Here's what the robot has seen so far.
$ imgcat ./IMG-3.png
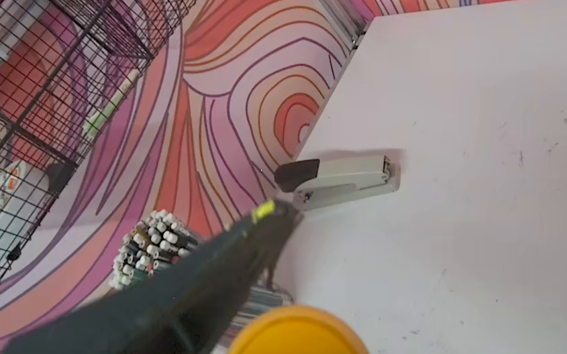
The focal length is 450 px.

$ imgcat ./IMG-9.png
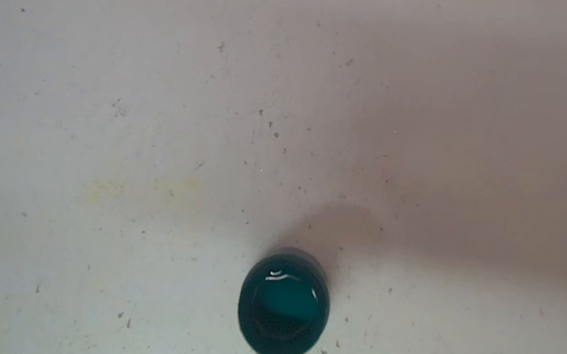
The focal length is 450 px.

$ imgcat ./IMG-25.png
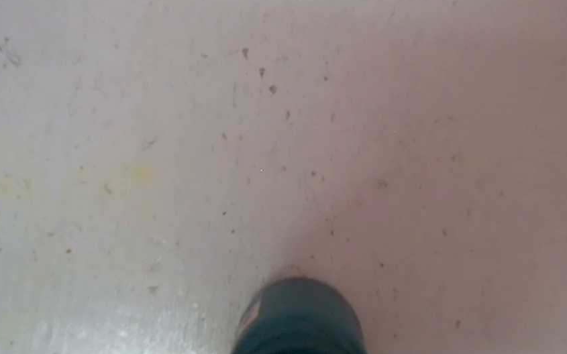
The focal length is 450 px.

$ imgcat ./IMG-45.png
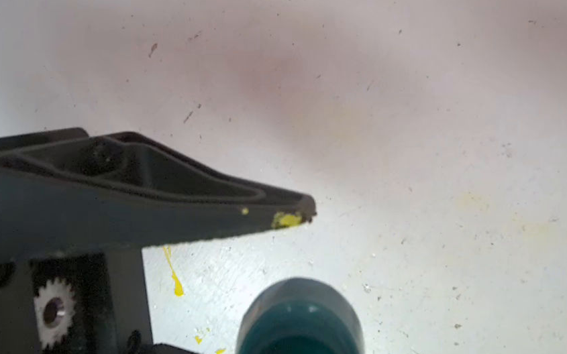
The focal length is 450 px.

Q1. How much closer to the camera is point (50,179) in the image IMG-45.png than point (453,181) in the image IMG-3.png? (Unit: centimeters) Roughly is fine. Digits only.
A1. 36

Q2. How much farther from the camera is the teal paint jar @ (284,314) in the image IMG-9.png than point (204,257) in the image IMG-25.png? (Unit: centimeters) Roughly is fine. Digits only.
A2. 4

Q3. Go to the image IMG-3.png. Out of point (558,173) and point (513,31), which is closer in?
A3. point (558,173)

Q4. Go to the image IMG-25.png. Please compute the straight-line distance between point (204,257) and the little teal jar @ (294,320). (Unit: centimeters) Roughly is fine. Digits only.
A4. 4

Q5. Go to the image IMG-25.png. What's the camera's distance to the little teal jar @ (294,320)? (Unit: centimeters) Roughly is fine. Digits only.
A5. 10

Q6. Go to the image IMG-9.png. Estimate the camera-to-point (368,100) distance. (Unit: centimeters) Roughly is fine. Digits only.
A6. 19

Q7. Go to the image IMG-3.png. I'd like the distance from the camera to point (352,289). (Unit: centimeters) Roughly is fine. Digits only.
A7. 48

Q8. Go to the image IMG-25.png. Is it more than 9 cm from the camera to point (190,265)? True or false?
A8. True.

